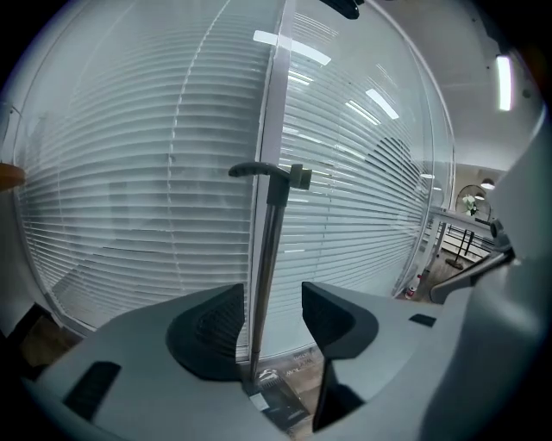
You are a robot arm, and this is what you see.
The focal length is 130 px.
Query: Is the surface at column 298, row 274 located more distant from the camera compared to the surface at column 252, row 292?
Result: yes
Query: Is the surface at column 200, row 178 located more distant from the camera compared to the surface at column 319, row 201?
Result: no
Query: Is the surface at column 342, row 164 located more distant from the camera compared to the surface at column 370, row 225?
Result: no
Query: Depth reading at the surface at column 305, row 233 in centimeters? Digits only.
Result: 30.4
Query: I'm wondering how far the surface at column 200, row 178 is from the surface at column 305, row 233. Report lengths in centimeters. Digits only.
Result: 25.1
